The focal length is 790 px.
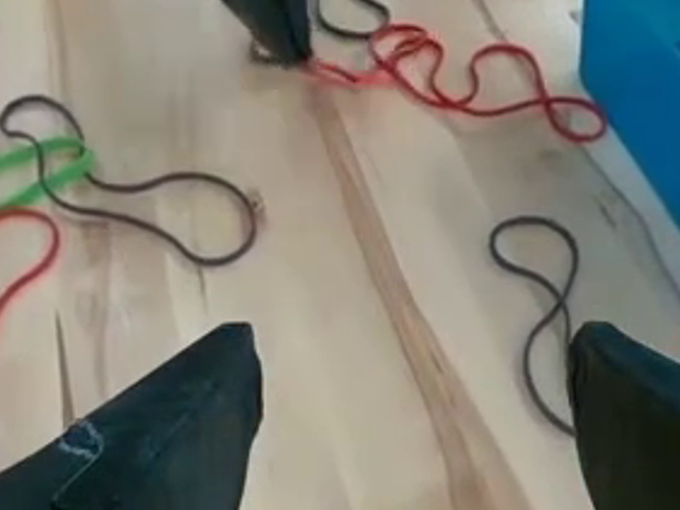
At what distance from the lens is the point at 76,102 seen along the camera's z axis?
0.368 m

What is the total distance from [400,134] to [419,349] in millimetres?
109

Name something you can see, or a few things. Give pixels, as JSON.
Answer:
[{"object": "red rubber band", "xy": [456, 105]}]

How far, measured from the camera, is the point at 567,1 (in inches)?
15.76

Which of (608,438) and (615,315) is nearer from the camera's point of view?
(608,438)

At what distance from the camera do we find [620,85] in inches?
12.77

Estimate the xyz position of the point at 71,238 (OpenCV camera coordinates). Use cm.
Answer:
(-10.9, -0.7, 32.1)

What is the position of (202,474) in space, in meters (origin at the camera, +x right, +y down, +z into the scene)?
(-0.014, 0.022, 0.079)

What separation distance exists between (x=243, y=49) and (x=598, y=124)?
173mm

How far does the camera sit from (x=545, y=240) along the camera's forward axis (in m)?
0.312

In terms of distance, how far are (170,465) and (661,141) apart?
11.13 inches

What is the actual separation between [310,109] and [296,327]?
4.51 inches

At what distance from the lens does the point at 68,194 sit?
0.335 metres

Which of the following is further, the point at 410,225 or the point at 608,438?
the point at 410,225

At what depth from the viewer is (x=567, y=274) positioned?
0.303m

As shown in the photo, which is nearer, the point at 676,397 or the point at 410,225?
the point at 676,397

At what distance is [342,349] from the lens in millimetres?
287

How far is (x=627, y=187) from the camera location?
0.327 metres
